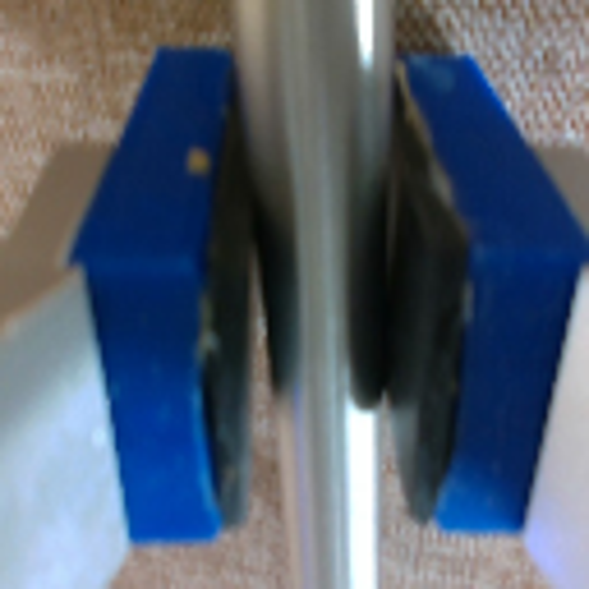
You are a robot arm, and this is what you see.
Estimate depth: the spot at x=62, y=112. (Unit: inches) A rough figure will do. Digits only. Answer: 5
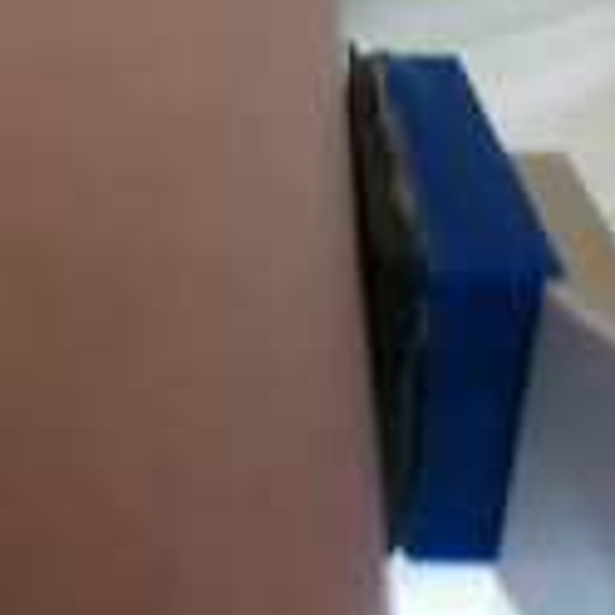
Estimate depth: the spot at x=548, y=105. (Unit: inches) A rough figure will do. Digits only. Answer: 5
